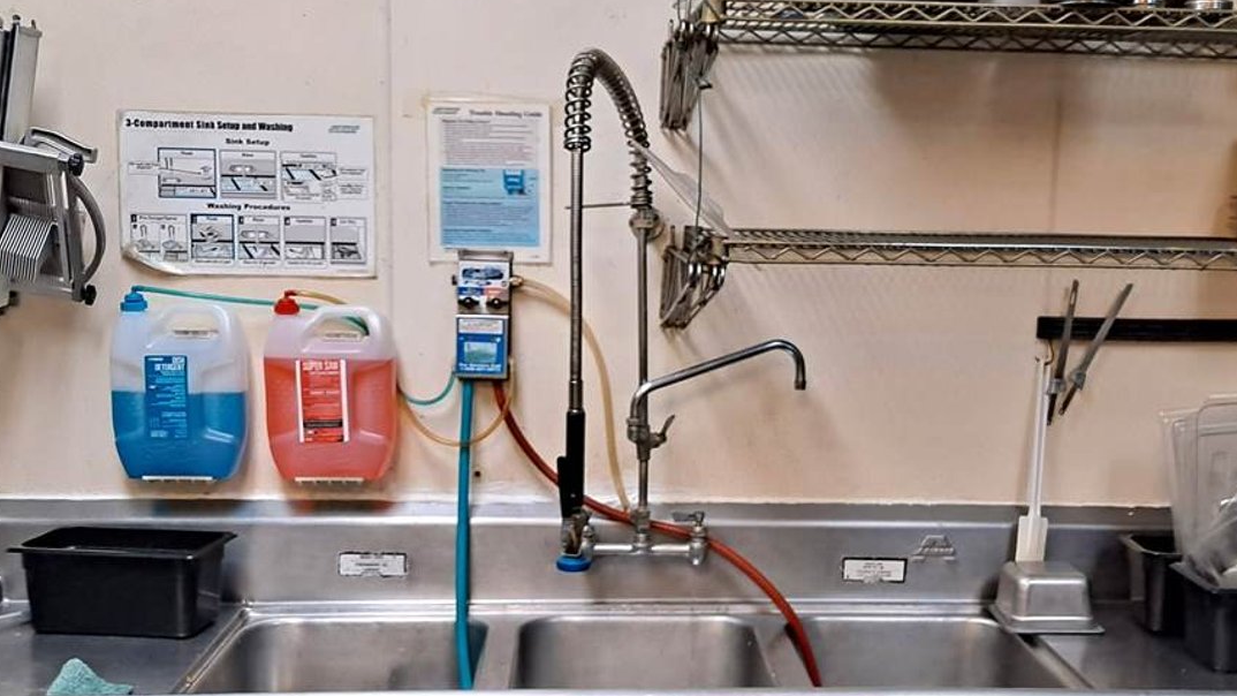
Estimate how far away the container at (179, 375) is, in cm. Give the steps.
Endpoints: (179, 300), (179, 483)
True size ≈ 32.5 cm
Size in pixels = 483 − 300 = 183 px
Focal length ≈ 1260 px
Depth = focal length × true size / size in pixels = 1260 × 32.5 / 183 = 223.8 cm
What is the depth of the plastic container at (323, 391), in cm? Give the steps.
Endpoints: (331, 304), (331, 488)
True size ≈ 32.8 cm
Size in pixels = 488 − 304 = 184 px
Depth = focal length × true size / size in pixels = 1260 × 32.8 / 184 = 224.6 cm
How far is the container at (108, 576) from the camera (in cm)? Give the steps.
Endpoints: (10, 550), (225, 559)
True size ≈ 36.5 cm
Size in pixels = √((225 − 10)² + (559 − 550)²) = 215 px
Depth = focal length × true size / size in pixels = 1260 × 36.5 / 215 = 213.9 cm
